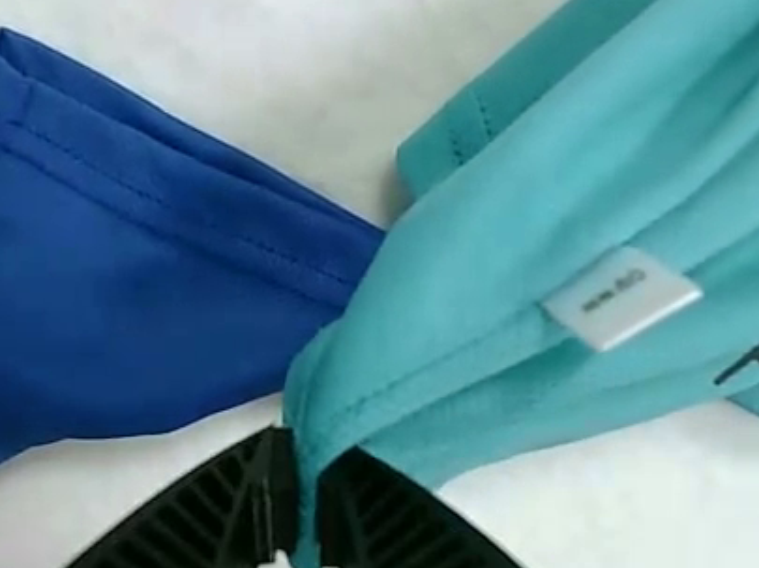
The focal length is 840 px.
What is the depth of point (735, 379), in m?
0.153
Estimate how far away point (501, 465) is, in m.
0.191
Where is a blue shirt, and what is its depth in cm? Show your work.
Position in the image: (27, 282)
Opposite edges: (10, 30), (95, 437)
Span in pixels = sqrt((95 - 10)**2 + (437 - 30)**2) = 416 px
Actual span ~ 8.9 cm
Depth = focal length * actual span / span in pixels = 840 * 8.9 / 416 = 18.0 cm
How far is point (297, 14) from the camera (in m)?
0.175
